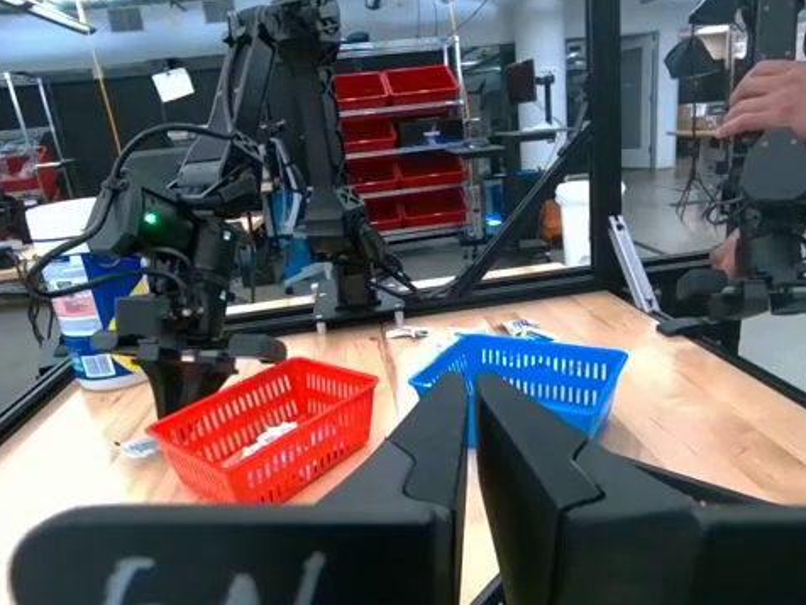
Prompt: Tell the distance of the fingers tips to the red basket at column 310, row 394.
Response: Around 16 inches, I'd say.

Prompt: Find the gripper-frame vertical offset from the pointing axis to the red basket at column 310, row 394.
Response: It's 8 inches down in the gripper's frame.

